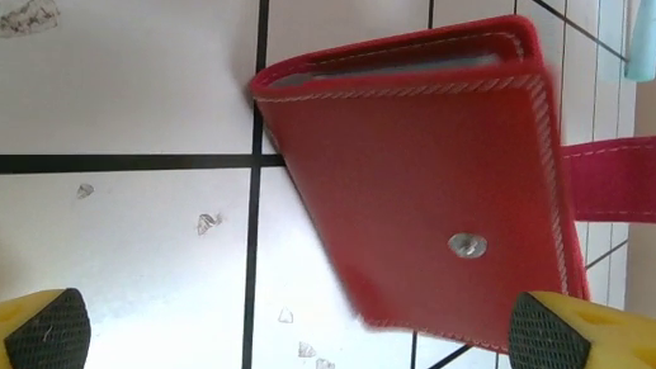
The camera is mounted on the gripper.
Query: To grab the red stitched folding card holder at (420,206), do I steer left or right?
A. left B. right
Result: B
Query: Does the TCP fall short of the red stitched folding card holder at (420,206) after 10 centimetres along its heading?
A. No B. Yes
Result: A
